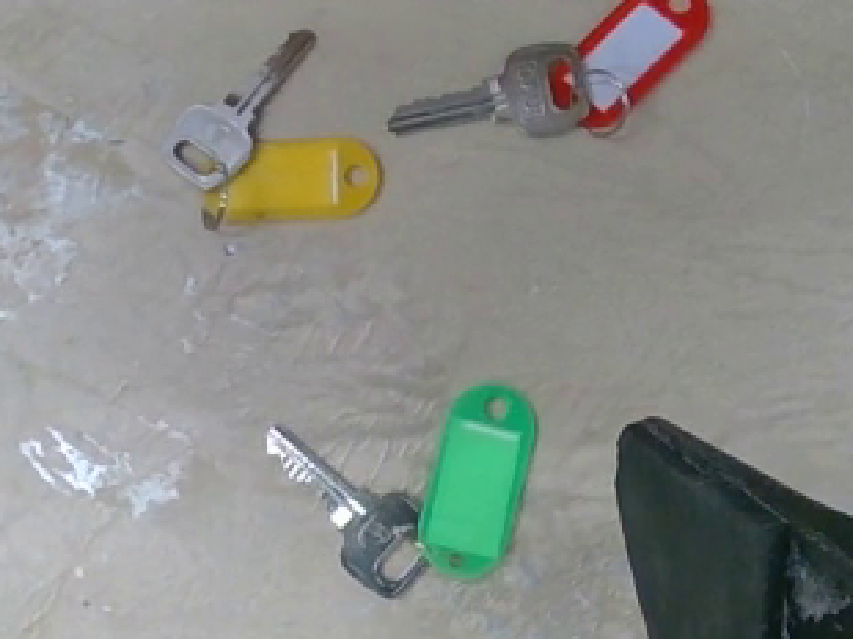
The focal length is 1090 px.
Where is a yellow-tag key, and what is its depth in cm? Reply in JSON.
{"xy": [295, 177], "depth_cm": 29.1}
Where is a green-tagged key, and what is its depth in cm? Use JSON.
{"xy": [466, 519], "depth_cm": 26.8}
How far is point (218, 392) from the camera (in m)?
0.288
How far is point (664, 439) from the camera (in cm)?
13.4
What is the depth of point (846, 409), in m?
0.261
